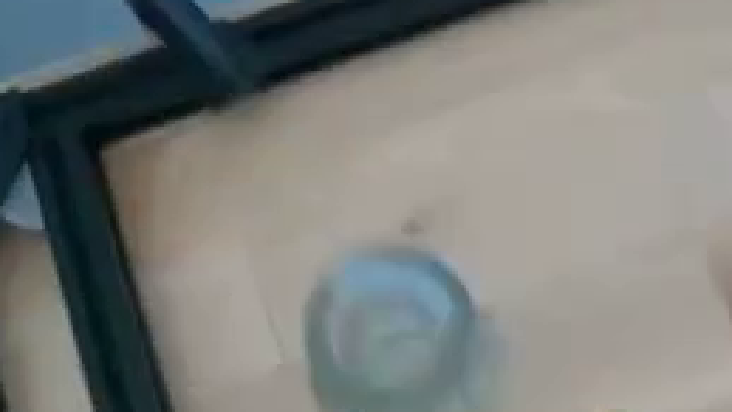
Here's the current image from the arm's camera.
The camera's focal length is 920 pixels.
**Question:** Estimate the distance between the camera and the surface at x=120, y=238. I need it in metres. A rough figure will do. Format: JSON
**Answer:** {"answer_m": 0.33}

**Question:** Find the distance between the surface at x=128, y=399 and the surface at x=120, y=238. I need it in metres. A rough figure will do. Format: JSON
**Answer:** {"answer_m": 0.06}

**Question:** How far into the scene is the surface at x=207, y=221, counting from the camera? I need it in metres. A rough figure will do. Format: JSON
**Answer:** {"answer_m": 0.33}

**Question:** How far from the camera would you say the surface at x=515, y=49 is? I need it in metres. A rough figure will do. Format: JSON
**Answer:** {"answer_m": 0.34}

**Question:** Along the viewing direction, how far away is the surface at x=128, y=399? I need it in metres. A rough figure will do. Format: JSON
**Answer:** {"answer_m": 0.30}

